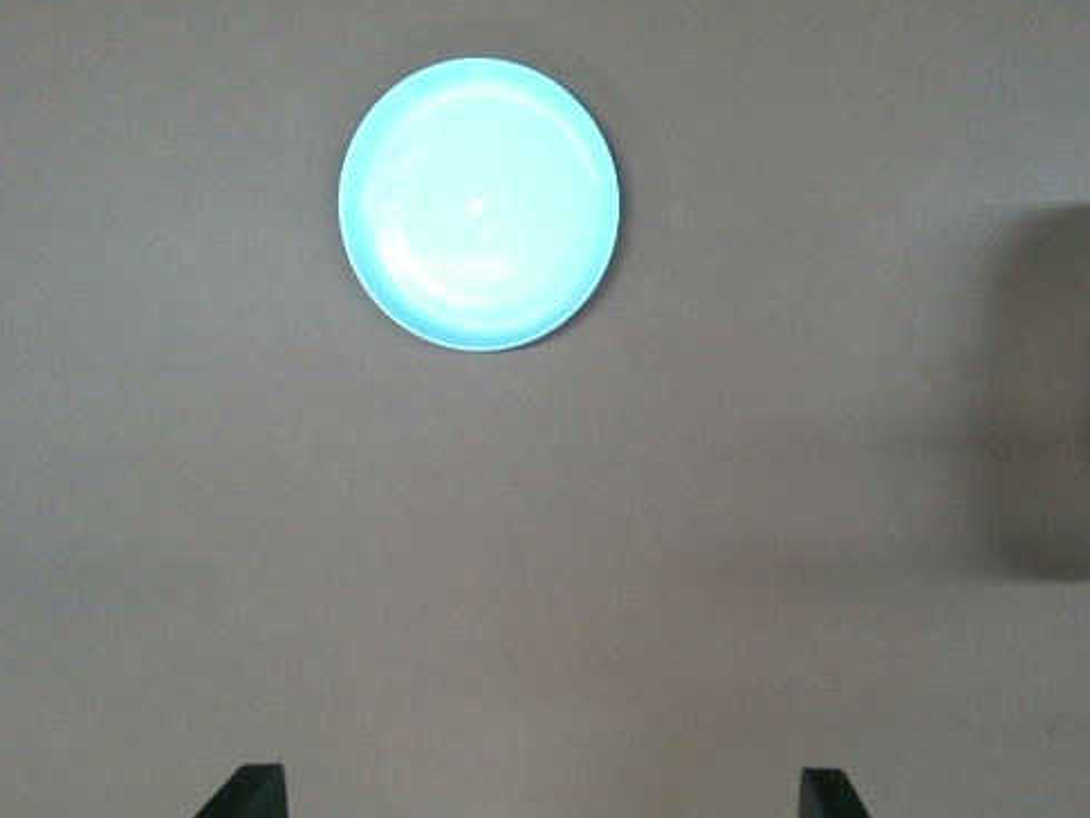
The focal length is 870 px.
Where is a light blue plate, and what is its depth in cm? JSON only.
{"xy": [478, 178], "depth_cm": 57.4}
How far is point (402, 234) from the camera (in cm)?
58.2
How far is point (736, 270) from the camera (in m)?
0.584
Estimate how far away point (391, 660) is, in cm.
64.3
